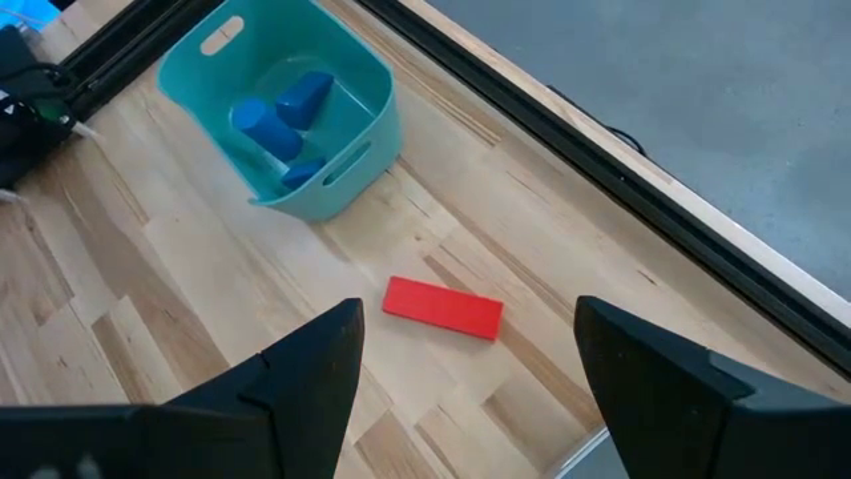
From the wrist camera, does the teal bin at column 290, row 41 show up left or right of the gripper?
To center on the teal bin, the arm must translate left.
Give the horizontal offset in the image from the fingertips to the red block. Report lengths in mm. No need to be exact.
Centering the tool tip on the red block calls for a sideways translation of 1 mm to the left.
How much farther forward along the tool axis is the red block than the fingertips (mm)? No need to be exact.
Depth-wise, along the approach, the red block lies in front of the fingers by 192 mm.
How far forward must the end effector still travel before its fingertips draw even with the teal bin (mm)? No need to be exact.
Looking down the gripper's axis, the fingertips are behind the teal bin by 378 mm.
